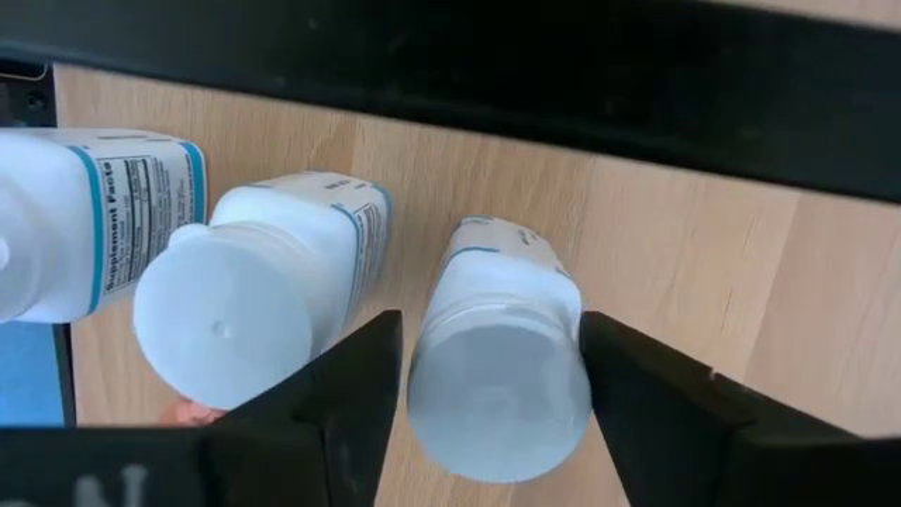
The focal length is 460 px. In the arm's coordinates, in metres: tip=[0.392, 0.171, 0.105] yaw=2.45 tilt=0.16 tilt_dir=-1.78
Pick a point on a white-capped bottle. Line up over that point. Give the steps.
White-capped bottle: at (500, 372)
Where the gripper would land: (491, 328)
Error right in the picture ≈ 0.001 m
Error up in the picture ≈ 0.000 m
Picture right, in the arm's axes = (cos(yaw), sin(yaw)) = (cos(2.45), sin(2.45)) = (-0.770, 0.638)
Picture up, in the arm's axes = (-sin(yaw), cos(yaw)) = (-0.638, -0.770)
Move = error right × picture right + error up × picture up = 0.001 × (-0.770, 0.638) + 0.000 × (-0.638, -0.770) = (-0.001, 0.001) m
Target = tip + move = (0.392, 0.171) + (-0.001, 0.001) = (0.391, 0.172) m
Length of the move = √((-0.001)² + 0.001²) = 0.001 m
Lined up already (within 0.02 m)? 0.001 < 0.02, so yes
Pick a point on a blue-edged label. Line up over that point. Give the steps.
Blue-edged label: at (99, 217)
Where the gripper would land: (491, 328)
Error right in the picture ≈ -0.106 m
Error up in the picture ≈ 0.024 m
Picture right, in the arm's axes = (cos(yaw), sin(yaw)) = (cos(2.45), sin(2.45)) = (-0.770, 0.638)
Picture up, in the arm's axes = (-sin(yaw), cos(yaw)) = (-0.638, -0.770)
Move = error right × picture right + error up × picture up = -0.106 × (-0.770, 0.638) + 0.024 × (-0.638, -0.770) = (0.066, -0.086) m
Target = tip + move = (0.392, 0.171) + (0.066, -0.086) = (0.458, 0.085) m
Length of the move = √(0.066² + (-0.086)²) = 0.108 m
Lined up already (within 0.02 m)? 0.108 ≥ 0.02, so no
